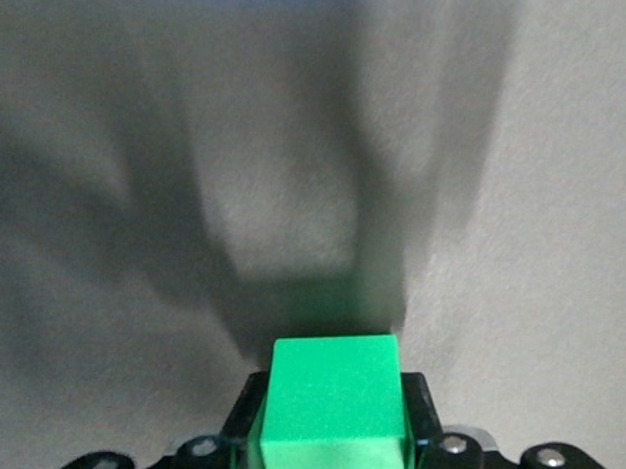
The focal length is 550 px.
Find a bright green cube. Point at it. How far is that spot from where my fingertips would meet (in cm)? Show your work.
Where the fingertips would meet: pixel (339, 427), depth ~ 16.4 cm
Bright green cube: pixel (333, 429), depth ~ 12.9 cm
Forward = object depth - fingertip depth = 12.9 - 16.4 = -3.5 cm
Right of the fingertips ~ 0.1 cm
Down from the fingertips ~ -1.3 cm
Straight-line distance = sqrt(forward**2 + right**2 + down**2) = sqrt((-3.5)**2 + 0.1**2 + (-1.3)**2) = 3.7 cm
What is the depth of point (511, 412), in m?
0.194
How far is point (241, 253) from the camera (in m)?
0.148
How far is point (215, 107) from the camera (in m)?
0.125
